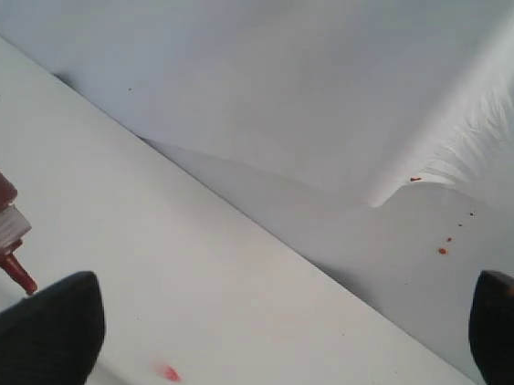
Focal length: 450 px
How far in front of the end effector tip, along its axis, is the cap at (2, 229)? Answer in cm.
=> 16.0 centimetres or so.
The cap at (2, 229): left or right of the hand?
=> Hmm, left.
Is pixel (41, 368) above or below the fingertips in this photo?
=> In the photo, pixel (41, 368) is below the fingertips.
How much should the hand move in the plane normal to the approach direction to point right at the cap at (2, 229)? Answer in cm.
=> It's 17.2 centimetres left and 4.2 centimetres down in the gripper's frame.
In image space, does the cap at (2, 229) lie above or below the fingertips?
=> The cap at (2, 229) appears above the fingertips in the image.
